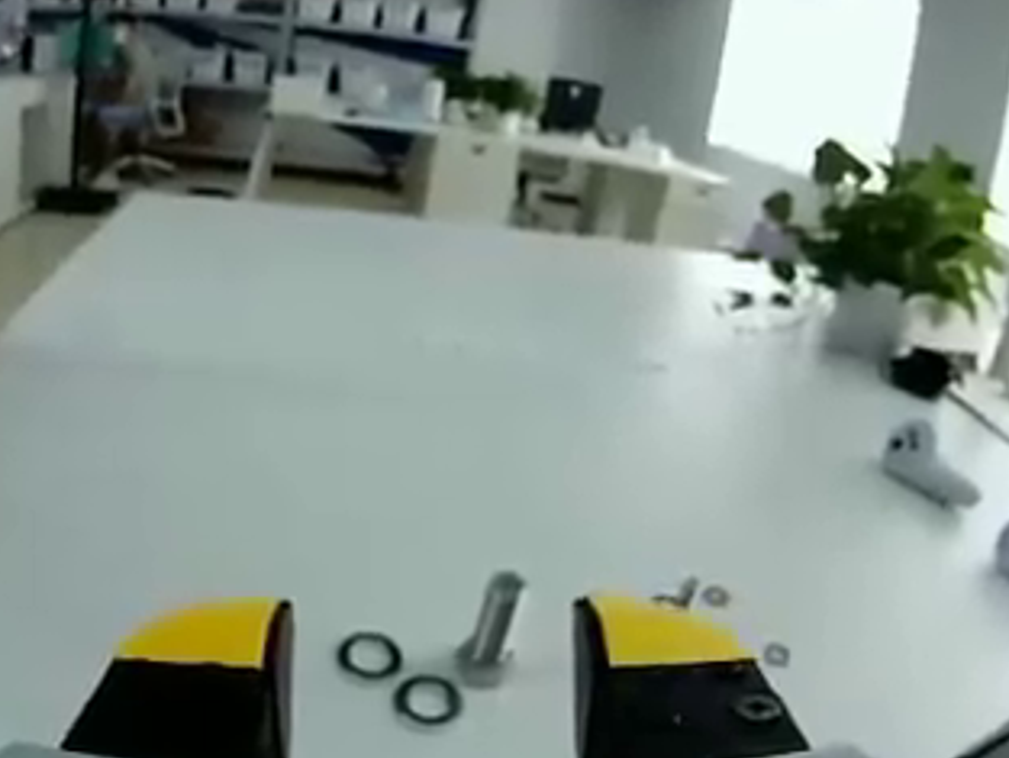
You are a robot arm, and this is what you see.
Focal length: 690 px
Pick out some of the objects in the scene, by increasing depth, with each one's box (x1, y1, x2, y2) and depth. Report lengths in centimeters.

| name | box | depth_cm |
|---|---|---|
| metal bolt | [455, 571, 525, 687] | 33.1 |
| white game controller | [880, 419, 980, 506] | 56.7 |
| green potted plant | [764, 139, 1003, 361] | 83.2 |
| green potted plant | [435, 65, 480, 123] | 350.3 |
| black monitor | [542, 77, 603, 132] | 374.3 |

